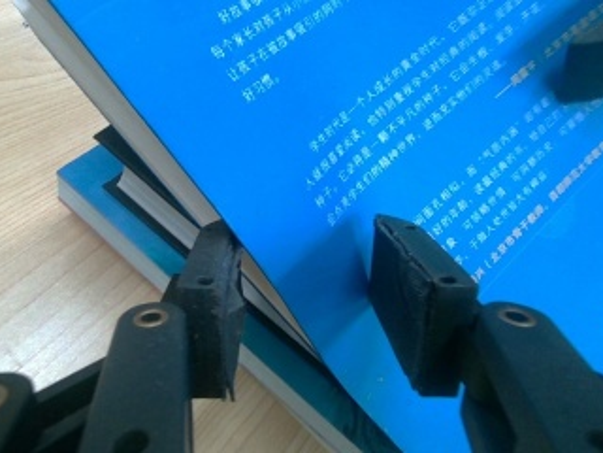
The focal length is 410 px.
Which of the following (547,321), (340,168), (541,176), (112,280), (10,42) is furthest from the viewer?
(10,42)

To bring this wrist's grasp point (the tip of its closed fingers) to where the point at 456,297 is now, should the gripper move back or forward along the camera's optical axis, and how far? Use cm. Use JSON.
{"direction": "back", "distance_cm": 4.0}

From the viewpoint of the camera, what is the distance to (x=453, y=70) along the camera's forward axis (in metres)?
0.148

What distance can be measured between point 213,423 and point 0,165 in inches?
6.38

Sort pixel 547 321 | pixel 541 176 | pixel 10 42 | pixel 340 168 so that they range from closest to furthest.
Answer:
pixel 547 321 → pixel 340 168 → pixel 541 176 → pixel 10 42

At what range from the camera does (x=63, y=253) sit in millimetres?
184

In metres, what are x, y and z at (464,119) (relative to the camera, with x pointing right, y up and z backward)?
(0.057, 0.038, -0.149)

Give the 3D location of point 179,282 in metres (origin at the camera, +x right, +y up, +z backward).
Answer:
(-0.023, -0.010, -0.074)

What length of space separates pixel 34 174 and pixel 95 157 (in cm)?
4.9

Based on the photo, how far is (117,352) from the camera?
6.0cm

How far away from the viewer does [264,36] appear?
12.1 centimetres

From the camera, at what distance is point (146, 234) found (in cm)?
16.8

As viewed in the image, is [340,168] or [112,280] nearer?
[340,168]

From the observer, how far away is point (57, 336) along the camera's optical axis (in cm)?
17.0

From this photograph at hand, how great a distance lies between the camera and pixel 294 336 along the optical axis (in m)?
0.172

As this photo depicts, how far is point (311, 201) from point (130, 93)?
0.059 meters

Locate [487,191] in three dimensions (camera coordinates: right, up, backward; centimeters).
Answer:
(6.6, 1.2, -15.2)

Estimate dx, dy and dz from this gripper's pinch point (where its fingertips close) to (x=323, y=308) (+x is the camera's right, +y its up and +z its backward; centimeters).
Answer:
(0.7, -1.7, -1.1)

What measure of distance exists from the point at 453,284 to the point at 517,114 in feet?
0.365

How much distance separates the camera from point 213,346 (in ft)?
0.237

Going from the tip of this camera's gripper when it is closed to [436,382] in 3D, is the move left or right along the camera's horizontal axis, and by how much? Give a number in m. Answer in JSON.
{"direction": "right", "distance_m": 0.027}

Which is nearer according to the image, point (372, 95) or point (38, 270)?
point (372, 95)

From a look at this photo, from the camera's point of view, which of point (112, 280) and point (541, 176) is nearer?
point (541, 176)

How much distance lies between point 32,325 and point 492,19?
221 millimetres

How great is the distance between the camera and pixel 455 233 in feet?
0.480

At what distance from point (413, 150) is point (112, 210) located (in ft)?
0.399

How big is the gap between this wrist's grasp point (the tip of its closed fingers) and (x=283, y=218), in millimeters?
13
